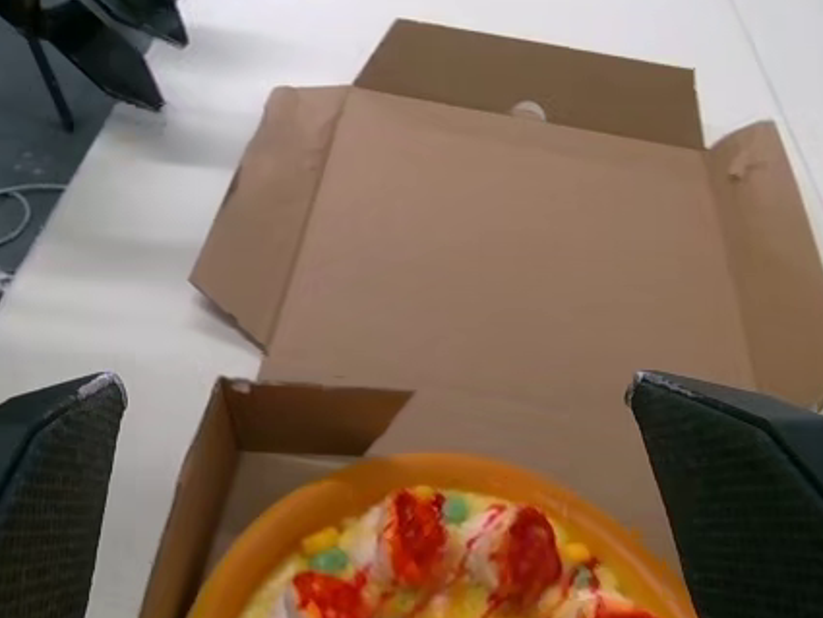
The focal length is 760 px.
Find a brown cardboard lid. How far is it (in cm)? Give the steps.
Location: (603, 93)
Endpoints: (374, 52), (698, 110)
Span in pixels = sqrt((698 - 374)^2 + (110 - 52)^2) = 329 px
True span: about 18.2 cm
Depth = focal length * true span / span in pixels = 760 * 18.2 / 329 = 42.0 cm
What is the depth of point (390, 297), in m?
0.331
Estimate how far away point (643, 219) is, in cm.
37.8
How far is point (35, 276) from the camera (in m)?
0.323
